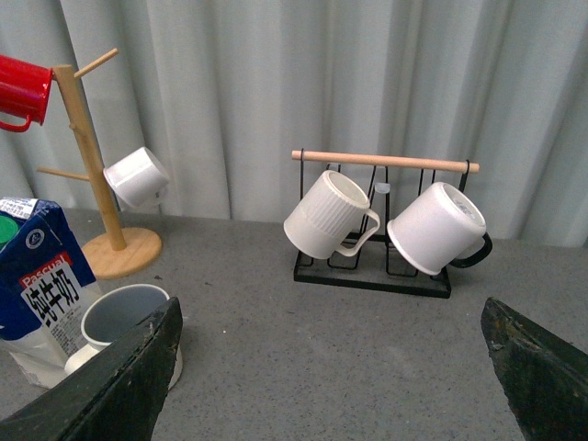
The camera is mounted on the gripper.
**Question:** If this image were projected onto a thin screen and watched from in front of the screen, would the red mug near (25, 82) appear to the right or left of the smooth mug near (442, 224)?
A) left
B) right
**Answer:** A

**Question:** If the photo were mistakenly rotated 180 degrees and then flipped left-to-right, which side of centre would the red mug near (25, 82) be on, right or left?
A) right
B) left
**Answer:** B

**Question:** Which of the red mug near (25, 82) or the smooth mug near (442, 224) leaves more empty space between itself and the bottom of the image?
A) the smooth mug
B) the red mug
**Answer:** B

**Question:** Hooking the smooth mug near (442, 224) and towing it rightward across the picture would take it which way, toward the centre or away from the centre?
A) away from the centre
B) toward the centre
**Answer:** A

